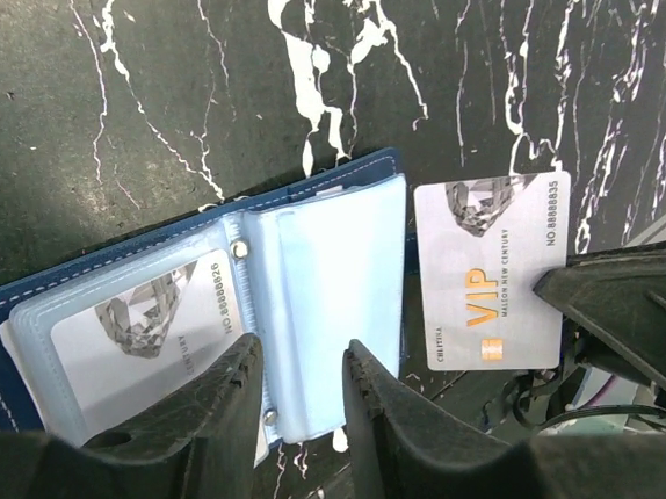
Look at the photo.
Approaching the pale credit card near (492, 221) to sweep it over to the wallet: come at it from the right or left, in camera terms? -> right
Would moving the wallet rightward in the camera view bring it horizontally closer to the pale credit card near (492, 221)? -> yes
